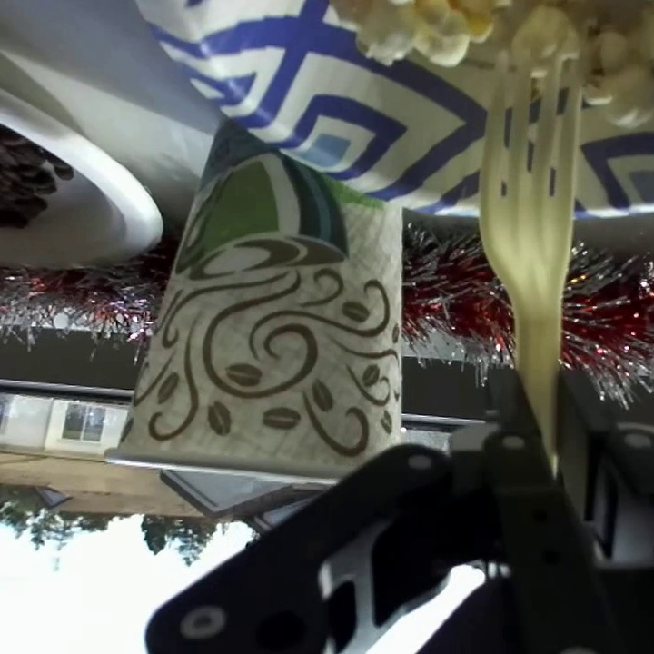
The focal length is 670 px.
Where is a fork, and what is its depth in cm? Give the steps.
Pixel: (527, 214)
Edges: (487, 256), (568, 261)
Size in the image = √((568 - 487)² + (261 - 256)²) = 81 px
Real size ≈ 2.0 cm
Depth = focal length × real size / size in the image = 670 × 2.0 / 81 = 16.5 cm
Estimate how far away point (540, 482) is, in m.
0.107
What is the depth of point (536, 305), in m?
0.164
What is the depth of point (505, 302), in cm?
30.0
